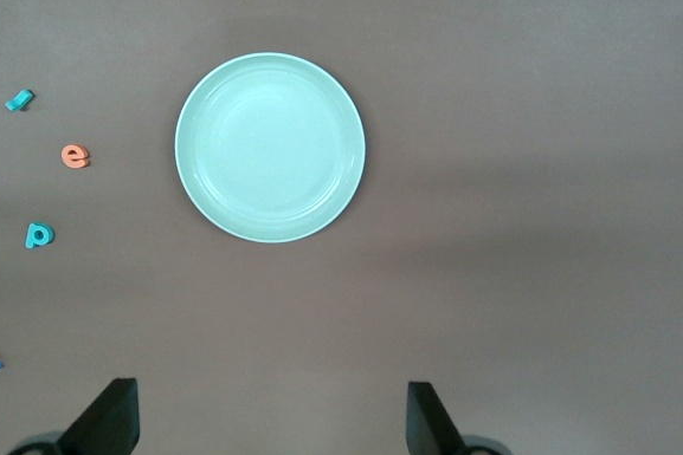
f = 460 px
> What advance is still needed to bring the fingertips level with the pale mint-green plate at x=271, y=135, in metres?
0.347
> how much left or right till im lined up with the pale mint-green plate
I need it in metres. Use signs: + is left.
+0.024
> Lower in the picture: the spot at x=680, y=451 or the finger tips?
the spot at x=680, y=451
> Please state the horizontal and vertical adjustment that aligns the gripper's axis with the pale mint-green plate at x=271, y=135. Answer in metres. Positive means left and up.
(+0.024, +0.118)
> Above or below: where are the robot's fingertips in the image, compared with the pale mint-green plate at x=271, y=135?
below
